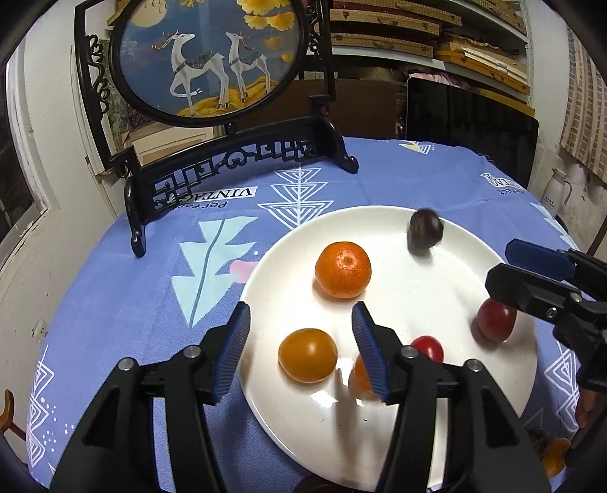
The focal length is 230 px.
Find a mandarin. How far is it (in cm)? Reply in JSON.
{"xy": [342, 269], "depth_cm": 17.2}
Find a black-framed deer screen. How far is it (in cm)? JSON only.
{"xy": [213, 57], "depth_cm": 23.1}
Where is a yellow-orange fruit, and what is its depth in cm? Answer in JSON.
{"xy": [307, 355], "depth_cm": 12.8}
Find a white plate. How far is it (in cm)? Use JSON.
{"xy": [367, 436], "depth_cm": 11.1}
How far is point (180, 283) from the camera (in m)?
0.228
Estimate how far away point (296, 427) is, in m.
0.112
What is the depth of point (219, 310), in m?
0.202
